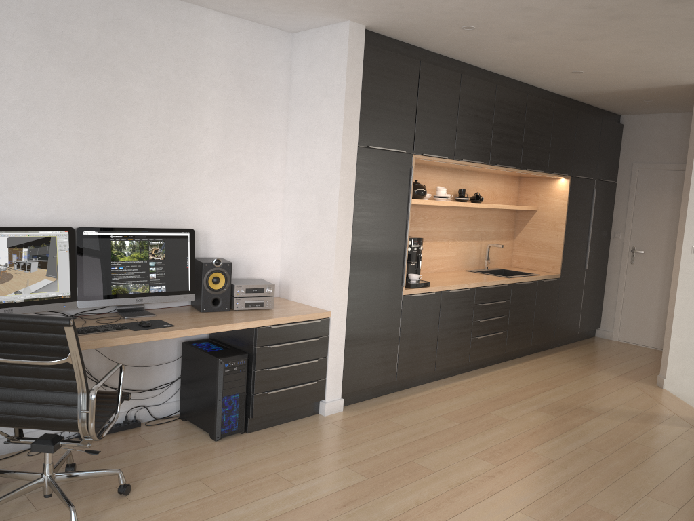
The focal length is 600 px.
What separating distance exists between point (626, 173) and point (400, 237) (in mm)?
3981

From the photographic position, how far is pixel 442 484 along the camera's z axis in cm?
335

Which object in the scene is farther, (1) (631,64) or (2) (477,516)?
(1) (631,64)

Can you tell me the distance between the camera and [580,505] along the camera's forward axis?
3.21 meters

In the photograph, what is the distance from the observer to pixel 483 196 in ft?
20.8

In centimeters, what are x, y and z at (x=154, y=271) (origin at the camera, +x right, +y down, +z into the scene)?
(-118, 6, 369)

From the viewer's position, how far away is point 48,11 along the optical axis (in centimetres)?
325

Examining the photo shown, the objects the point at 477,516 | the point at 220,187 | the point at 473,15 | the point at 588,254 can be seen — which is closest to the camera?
the point at 477,516

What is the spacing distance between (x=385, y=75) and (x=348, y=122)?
50 cm

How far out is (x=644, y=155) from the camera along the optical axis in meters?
7.00

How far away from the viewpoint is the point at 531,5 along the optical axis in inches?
134

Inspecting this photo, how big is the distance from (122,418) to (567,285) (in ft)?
15.9

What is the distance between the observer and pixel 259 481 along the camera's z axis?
10.7 ft

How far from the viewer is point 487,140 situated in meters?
5.23

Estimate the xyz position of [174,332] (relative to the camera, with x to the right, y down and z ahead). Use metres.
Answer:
(-0.96, 0.40, 3.36)

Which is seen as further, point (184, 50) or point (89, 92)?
point (184, 50)

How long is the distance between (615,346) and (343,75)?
4.85m

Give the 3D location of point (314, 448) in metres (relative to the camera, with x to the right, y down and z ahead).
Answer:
(-0.20, 1.16, 3.70)

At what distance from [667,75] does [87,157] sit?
4.49m

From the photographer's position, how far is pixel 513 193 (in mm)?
6748

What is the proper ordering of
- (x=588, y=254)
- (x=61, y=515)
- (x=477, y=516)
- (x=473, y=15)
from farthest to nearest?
(x=588, y=254)
(x=473, y=15)
(x=477, y=516)
(x=61, y=515)

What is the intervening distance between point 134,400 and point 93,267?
0.96m

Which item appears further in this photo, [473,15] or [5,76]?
[473,15]
